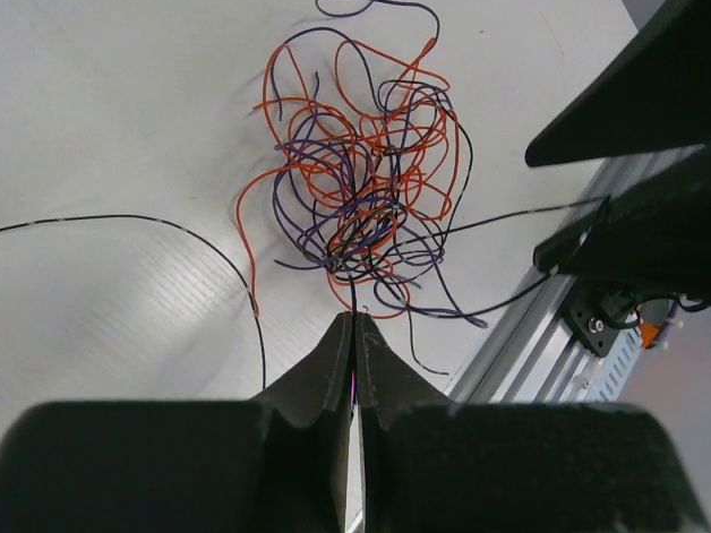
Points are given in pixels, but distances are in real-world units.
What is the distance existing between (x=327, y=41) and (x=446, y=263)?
0.609ft

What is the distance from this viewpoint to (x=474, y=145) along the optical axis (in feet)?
1.207

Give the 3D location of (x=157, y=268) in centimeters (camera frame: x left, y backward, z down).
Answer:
(11.6, -25.4, 0.1)

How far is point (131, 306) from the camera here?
24.7 centimetres

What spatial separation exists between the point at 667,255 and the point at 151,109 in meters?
0.268

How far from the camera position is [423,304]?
0.334m

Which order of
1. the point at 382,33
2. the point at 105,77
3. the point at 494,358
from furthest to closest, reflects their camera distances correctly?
the point at 494,358
the point at 382,33
the point at 105,77

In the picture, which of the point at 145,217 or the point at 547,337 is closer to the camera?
the point at 145,217

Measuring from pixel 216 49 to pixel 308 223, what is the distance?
0.125 metres

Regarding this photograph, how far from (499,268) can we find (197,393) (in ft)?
0.830

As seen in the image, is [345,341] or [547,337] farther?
[547,337]

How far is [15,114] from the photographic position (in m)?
0.231

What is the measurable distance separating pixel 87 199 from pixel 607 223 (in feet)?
0.827

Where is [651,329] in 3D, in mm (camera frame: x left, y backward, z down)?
(-312, -463, 67)

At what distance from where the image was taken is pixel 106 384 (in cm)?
23.8

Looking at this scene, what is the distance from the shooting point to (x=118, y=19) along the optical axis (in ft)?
0.847

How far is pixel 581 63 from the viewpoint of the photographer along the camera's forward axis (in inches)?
17.41

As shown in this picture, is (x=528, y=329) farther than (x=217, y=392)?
Yes

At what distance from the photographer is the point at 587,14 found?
1.493 feet

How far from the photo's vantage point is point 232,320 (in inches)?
10.63

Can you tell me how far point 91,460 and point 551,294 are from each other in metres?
0.417

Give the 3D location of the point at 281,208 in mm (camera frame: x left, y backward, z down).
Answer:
(51, -290, -38)

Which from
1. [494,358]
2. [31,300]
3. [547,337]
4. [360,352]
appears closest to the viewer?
[360,352]
